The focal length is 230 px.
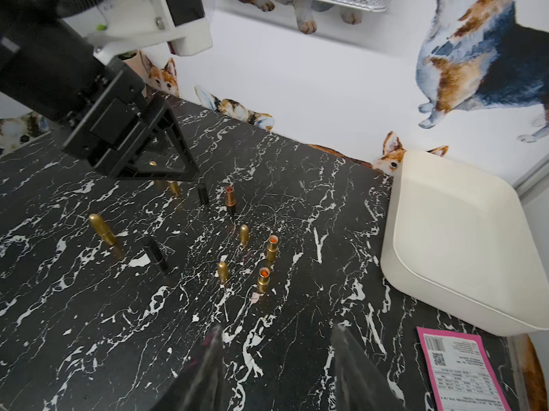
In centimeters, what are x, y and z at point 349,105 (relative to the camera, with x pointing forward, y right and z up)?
(58.7, 19.1, 23.9)

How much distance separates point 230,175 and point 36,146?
0.481 meters

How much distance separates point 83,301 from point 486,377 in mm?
641

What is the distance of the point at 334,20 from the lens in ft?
1.626

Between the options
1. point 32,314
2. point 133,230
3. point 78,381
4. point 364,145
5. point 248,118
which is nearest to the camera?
point 78,381

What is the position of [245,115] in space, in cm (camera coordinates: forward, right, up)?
(73.6, -9.0, 26.6)

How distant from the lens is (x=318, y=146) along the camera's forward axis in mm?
690

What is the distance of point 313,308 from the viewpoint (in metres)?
0.393

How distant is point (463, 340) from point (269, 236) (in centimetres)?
37.4

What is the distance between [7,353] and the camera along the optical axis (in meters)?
0.327

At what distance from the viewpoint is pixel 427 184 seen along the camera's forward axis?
599 mm

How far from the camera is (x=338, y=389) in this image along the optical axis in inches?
3.65

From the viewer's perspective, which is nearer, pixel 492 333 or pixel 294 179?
pixel 492 333

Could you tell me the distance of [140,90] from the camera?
0.515ft

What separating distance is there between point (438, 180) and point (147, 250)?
67.9 centimetres

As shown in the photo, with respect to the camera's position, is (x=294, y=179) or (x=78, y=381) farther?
(x=294, y=179)

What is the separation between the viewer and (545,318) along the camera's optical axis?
34.4cm

